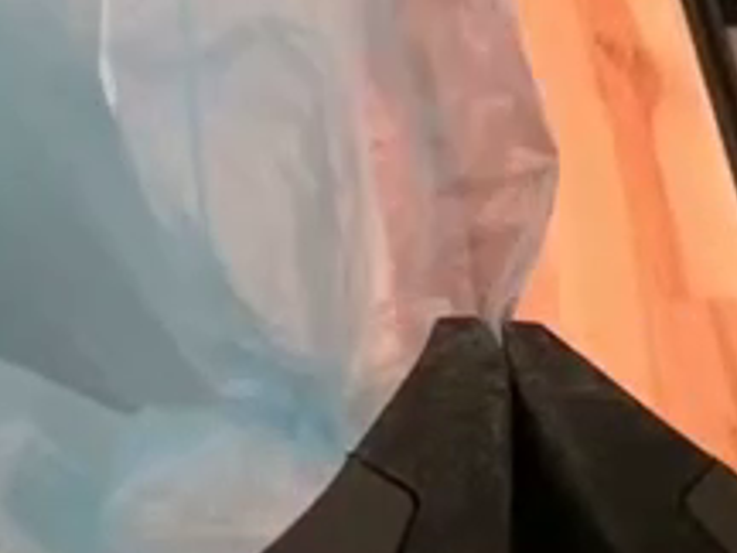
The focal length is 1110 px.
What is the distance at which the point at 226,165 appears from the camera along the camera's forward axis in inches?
5.85

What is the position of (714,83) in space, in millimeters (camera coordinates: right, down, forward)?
(169, -94, 529)

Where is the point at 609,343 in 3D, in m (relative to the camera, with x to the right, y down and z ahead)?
(0.100, 0.027, 0.460)

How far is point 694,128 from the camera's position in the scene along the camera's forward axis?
1.687 ft

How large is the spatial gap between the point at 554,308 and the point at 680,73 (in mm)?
149

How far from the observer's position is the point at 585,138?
0.500 m

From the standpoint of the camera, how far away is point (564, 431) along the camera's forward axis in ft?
0.263

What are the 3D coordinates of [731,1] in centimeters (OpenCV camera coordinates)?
(24.9, -18.8, 73.6)

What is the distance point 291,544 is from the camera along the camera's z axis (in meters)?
0.065

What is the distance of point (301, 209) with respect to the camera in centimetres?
14.6

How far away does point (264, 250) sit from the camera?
0.147m

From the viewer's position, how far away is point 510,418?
0.278ft

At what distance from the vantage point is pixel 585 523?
7.2 cm
